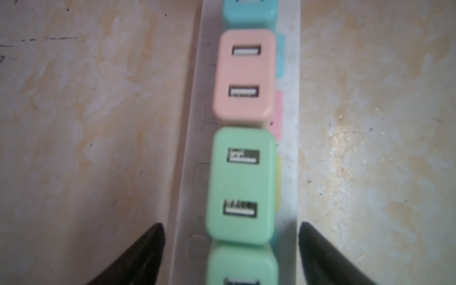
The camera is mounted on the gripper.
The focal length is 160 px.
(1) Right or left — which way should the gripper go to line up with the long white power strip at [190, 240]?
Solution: left
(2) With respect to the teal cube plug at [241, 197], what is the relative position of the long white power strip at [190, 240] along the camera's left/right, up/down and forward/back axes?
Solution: 3.0 centimetres left; 4.0 centimetres down; 4.2 centimetres forward
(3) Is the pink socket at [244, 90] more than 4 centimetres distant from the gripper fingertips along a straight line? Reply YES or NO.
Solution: YES
